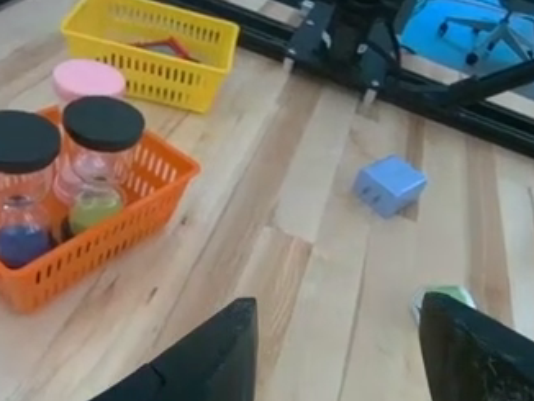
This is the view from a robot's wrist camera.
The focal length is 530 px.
Input: Which of the small blue block @ 389,182 or the pink cap @ 84,77 would a wiper moving upward from the image's bottom border reach sooner?
Output: The small blue block.
Input: If the image were flipped vertically, which would be further left, the pink cap @ 84,77 or the small blue block @ 389,182?
Output: The pink cap.
Input: If the image were rotated 180 degrees, which side of the small blue block @ 389,182 would the pink cap @ 84,77 be on, left or right?
Output: Right.
